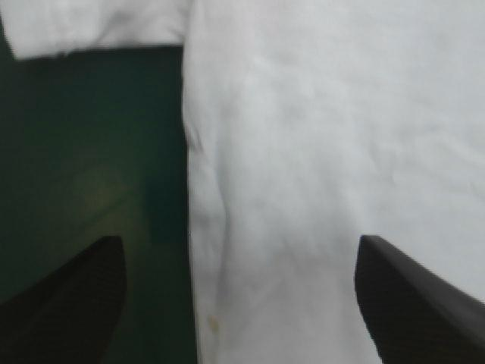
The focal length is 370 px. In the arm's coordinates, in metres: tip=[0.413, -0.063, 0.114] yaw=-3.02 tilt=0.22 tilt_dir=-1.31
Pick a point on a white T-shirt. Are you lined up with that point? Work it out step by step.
White T-shirt: pixel (334, 114)
Spot straight below the gripper: (245, 227)
Gap right in the image ≈ 0.036 m
Gap up in the image ≈ 0.045 m
Image right, in the arm's axes = (cos(yaw), sin(yaw)) = (cos(-3.02), sin(-3.02)) = (-0.993, -0.121)
Image up, in the arm's axes = (-sin(yaw), cos(yaw)) = (0.121, -0.993)
Move = gap right × image right + gap up × image up = 0.036 × (-0.993, -0.121) + 0.045 × (0.121, -0.993) = (-0.030, -0.049) m
New position = tip + move = (0.413, -0.063) + (-0.030, -0.049) = (0.383, -0.112) m
Length of the move = √((-0.030)² + (-0.049)²) = 0.057 m
Lined up (within 0.02 m)? 0.057 ≥ 0.02, so no
